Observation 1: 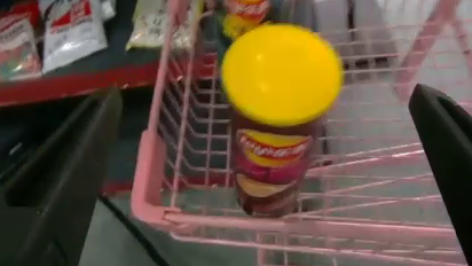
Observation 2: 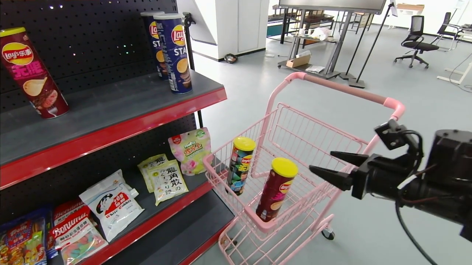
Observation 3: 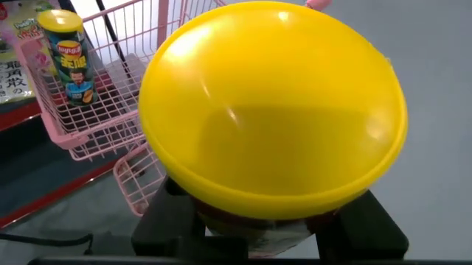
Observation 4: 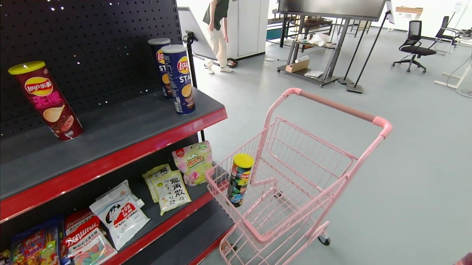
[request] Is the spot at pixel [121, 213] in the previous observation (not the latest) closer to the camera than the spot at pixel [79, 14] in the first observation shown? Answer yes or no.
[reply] No.
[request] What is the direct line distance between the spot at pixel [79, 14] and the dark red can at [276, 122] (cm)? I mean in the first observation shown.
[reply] ~61.8 cm.
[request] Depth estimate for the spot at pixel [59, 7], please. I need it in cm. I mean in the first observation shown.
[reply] ~70.6 cm.
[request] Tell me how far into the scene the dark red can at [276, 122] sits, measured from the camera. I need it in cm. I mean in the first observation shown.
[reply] ~20.3 cm.
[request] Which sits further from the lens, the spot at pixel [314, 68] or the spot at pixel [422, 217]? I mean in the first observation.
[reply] The spot at pixel [422, 217].
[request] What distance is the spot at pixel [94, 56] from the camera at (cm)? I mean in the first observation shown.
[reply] ~68.2 cm.
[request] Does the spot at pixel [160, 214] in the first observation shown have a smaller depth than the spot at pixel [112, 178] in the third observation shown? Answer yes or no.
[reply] Yes.
